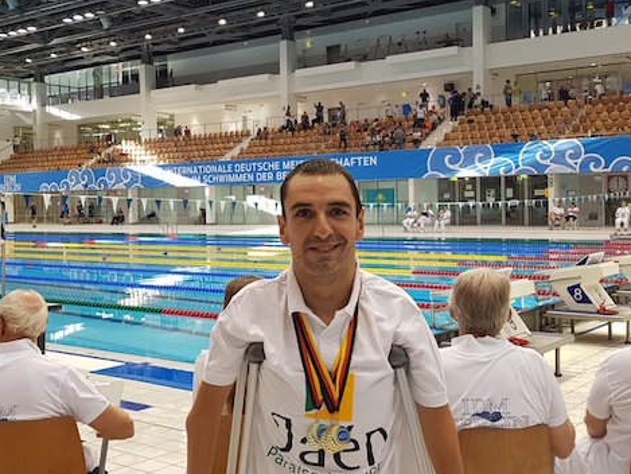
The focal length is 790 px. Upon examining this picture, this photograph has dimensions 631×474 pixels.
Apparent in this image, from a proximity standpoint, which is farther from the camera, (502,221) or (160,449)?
(502,221)

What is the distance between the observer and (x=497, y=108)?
2625 cm

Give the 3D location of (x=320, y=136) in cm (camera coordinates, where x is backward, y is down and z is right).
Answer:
(-2918, -369, 18)

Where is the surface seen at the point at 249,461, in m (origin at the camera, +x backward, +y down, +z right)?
(-1.81, 0.51, -0.15)

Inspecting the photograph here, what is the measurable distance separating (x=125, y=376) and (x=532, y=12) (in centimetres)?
2513

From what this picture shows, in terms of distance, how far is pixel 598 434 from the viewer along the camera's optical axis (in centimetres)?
305

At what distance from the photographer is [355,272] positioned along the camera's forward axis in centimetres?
180

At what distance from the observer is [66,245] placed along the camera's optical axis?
23.9 metres

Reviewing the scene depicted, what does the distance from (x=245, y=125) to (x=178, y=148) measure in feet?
11.6

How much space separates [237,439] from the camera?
179cm

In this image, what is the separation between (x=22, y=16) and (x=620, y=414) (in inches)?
1095

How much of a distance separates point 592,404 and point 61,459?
1935mm

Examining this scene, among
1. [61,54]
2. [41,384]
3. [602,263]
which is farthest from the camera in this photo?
[61,54]

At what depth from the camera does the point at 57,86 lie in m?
42.5

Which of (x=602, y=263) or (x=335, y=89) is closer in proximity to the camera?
(x=602, y=263)

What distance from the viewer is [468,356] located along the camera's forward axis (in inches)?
108

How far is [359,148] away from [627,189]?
8.50m

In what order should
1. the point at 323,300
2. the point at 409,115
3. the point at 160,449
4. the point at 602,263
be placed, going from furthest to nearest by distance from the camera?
the point at 409,115, the point at 602,263, the point at 160,449, the point at 323,300

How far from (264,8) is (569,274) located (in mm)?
24071

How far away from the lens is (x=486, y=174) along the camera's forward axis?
907 inches

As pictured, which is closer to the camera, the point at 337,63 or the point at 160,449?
the point at 160,449

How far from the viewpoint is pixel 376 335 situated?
68.9 inches

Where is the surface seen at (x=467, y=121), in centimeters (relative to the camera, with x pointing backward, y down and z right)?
(-2628, -376, 493)
